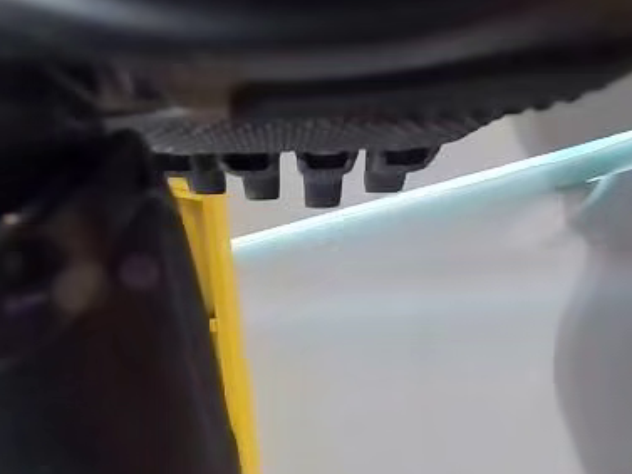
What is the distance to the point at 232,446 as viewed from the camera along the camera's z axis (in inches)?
2.92

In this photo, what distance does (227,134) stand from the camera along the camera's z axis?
0.074 meters

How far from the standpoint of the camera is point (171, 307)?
3.02 inches

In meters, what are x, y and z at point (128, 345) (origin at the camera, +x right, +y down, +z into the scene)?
(-0.027, 0.016, 0.070)

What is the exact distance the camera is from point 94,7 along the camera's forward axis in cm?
4.5

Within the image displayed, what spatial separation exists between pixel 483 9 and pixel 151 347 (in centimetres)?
5.5

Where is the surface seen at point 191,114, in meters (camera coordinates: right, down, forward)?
(-0.017, -0.016, 0.066)

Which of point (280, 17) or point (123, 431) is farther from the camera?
point (123, 431)

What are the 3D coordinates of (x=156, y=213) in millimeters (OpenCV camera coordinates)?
(-24, -3, 74)

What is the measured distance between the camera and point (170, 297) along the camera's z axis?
0.249 ft

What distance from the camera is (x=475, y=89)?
0.064m

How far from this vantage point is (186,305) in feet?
0.265

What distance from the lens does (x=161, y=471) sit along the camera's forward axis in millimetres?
60

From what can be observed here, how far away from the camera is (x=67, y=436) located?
0.229 feet

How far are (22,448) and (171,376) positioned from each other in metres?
0.026

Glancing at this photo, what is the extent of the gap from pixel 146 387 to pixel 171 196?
0.097 feet

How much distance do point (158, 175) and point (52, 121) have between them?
0.071 ft

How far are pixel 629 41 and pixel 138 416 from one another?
7.0cm

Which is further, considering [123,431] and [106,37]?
[123,431]

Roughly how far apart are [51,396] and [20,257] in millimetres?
28
